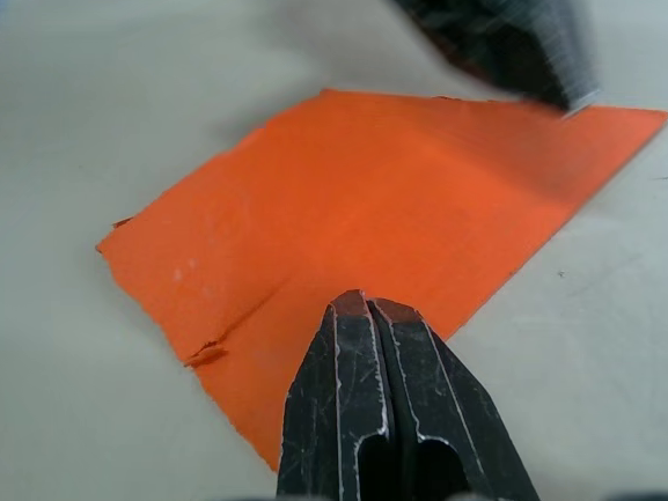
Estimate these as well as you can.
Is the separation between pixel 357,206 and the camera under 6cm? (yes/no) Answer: no
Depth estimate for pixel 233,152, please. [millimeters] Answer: 129mm
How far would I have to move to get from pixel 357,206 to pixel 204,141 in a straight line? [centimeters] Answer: 4.8cm
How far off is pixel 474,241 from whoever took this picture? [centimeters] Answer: 11.3cm
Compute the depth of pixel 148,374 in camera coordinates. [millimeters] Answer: 99mm
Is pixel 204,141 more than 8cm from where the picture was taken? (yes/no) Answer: yes
